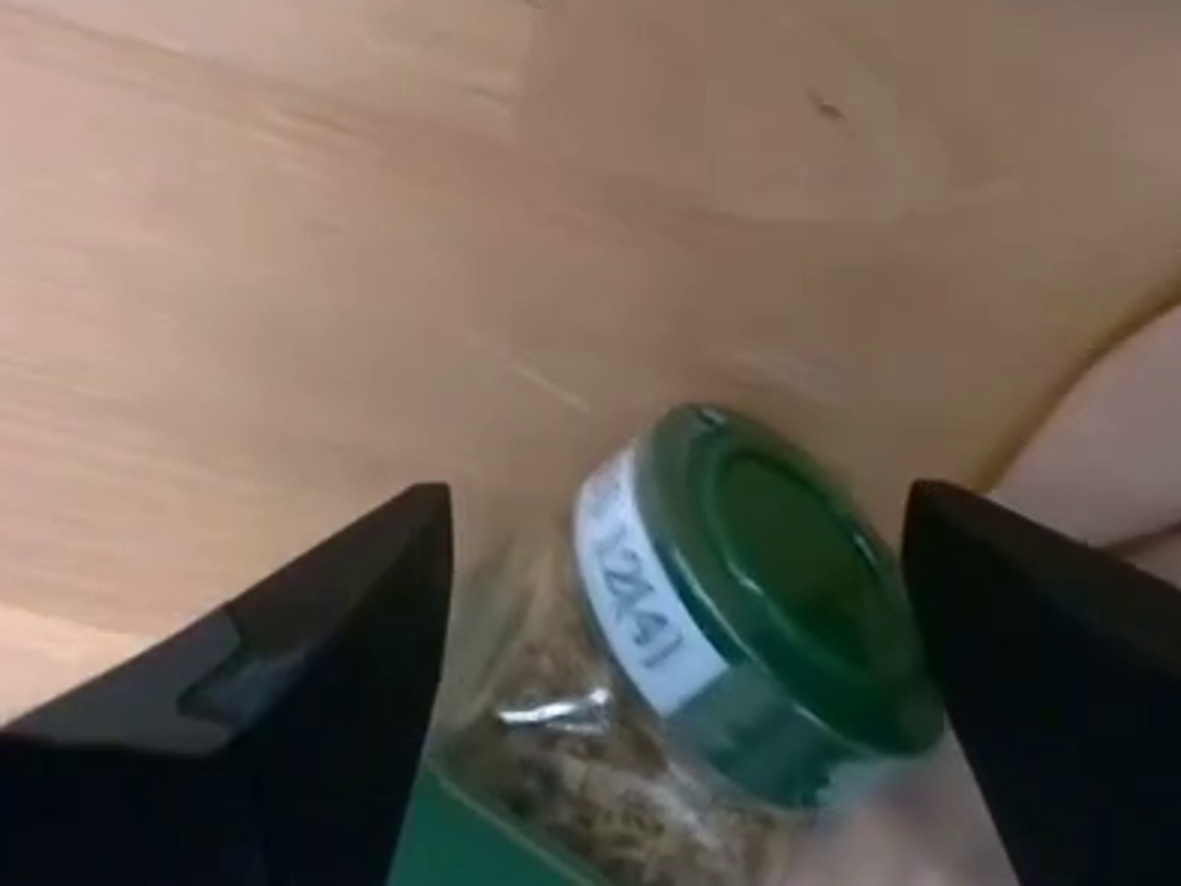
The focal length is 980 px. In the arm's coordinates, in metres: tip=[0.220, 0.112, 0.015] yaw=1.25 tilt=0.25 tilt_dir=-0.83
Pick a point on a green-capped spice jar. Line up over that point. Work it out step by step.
Green-capped spice jar: at (716, 644)
Spot straight below the gripper: (695, 521)
Error right in the picture ≈ 0.002 m
Error up in the picture ≈ 0.000 m
Picture right, in the arm's axes = (cos(yaw), sin(yaw)) = (cos(1.25), sin(1.25)) = (0.315, 0.949)
Picture up, in the arm's axes = (-sin(yaw), cos(yaw)) = (-0.949, 0.315)
Move = error right × picture right + error up × picture up = 0.002 × (0.315, 0.949) + 0.000 × (-0.949, 0.315) = (0.001, 0.002) m
Goal = tip + move = (0.220, 0.112) + (0.001, 0.002) = (0.221, 0.114) m
Distance to move = √(0.001² + 0.002²) = 0.002 m
Lined up before the move (within 0.02 m)? 0.002 < 0.02, so yes
